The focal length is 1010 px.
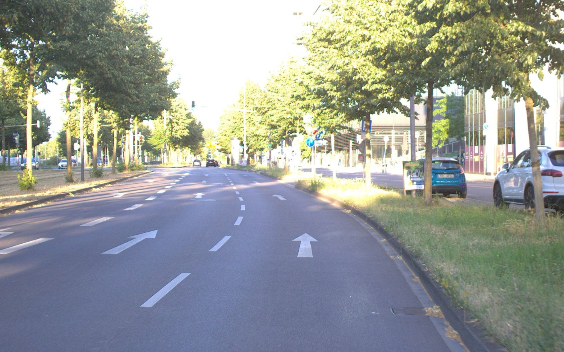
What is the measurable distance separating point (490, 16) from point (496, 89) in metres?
1.36

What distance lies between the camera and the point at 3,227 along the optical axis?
19956 mm

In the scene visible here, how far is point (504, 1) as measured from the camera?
15490mm

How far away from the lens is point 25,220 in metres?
22.1

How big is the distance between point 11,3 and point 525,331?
20.1m

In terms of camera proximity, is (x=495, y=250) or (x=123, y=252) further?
(x=123, y=252)

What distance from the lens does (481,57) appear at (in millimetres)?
15668

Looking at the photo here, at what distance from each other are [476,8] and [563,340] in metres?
8.33

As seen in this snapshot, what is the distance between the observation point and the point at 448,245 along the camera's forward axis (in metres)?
15.1

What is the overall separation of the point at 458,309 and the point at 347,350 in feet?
6.18

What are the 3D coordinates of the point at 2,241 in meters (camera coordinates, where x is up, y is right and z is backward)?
(-1.18, -4.73, -17.14)

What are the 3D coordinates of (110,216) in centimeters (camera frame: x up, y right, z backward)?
(-104, -403, -2390)

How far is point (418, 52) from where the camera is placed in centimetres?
2422

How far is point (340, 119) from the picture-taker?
45701 millimetres

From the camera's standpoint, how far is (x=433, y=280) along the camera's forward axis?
476 inches

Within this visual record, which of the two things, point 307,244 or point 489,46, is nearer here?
point 489,46

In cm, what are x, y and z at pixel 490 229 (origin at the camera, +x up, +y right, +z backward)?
(-103, 381, -1826)

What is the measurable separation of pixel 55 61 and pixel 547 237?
75.0 feet

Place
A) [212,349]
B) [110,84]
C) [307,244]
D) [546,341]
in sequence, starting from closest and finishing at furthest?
1. [546,341]
2. [212,349]
3. [307,244]
4. [110,84]

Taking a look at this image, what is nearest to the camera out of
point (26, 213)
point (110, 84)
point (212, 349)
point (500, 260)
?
point (212, 349)

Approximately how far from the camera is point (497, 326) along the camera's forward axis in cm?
824

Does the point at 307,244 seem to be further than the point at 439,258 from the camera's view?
Yes

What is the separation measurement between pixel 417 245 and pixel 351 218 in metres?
9.67
